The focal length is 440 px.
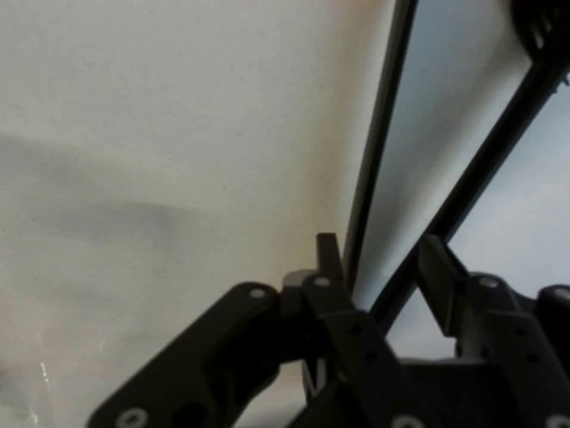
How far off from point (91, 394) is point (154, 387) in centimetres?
14.3

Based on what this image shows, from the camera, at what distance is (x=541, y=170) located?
0.190m

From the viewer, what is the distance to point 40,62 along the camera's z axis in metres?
0.155

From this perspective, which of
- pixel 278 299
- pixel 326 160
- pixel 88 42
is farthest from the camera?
pixel 326 160

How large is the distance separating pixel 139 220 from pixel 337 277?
0.090 meters

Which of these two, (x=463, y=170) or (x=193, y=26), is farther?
(x=463, y=170)

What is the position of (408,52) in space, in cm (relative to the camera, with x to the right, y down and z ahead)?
(4.7, -6.2, 16.6)

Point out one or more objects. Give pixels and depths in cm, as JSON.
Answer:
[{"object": "thin handle", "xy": [498, 142], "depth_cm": 17.7}]

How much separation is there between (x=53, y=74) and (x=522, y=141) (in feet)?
0.611

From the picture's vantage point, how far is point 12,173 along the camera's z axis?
0.167 metres

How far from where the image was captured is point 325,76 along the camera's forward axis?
0.166m

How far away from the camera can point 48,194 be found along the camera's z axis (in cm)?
17.1

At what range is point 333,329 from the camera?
0.316 feet

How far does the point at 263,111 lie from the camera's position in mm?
169

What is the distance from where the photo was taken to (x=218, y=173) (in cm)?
17.5

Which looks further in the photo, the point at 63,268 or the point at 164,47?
the point at 63,268

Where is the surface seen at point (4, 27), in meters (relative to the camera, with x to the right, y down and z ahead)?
(-0.094, -0.063, 0.150)

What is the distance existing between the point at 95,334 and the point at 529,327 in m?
0.171
